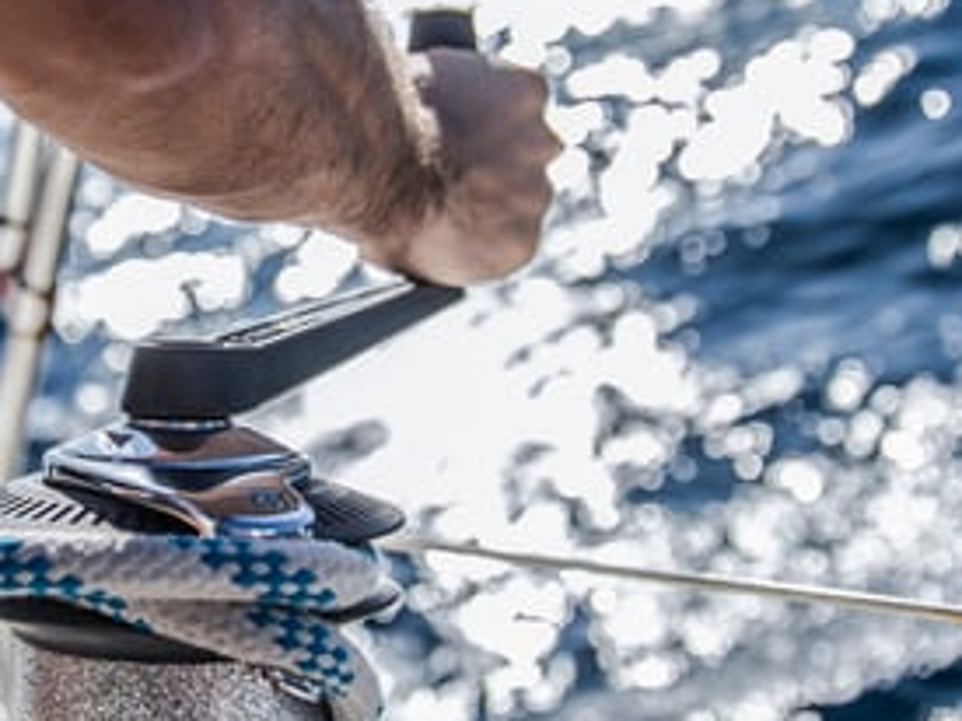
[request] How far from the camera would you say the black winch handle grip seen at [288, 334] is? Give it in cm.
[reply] 77.1 cm
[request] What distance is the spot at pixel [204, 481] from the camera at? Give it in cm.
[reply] 72.1 cm
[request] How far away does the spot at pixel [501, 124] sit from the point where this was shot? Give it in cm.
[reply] 81.0 cm
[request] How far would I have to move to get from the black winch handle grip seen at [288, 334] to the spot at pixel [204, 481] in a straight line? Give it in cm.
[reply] 6.9 cm
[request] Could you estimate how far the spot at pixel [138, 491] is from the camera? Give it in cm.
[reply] 71.6 cm
